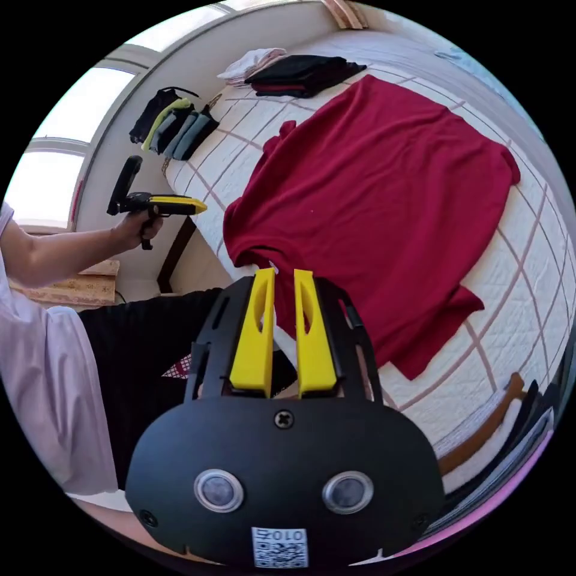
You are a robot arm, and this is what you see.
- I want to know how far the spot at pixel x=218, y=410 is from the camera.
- Around 46 mm.
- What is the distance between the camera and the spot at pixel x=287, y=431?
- Maybe 42 mm.
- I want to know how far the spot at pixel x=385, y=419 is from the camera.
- Somewhere near 42 mm.
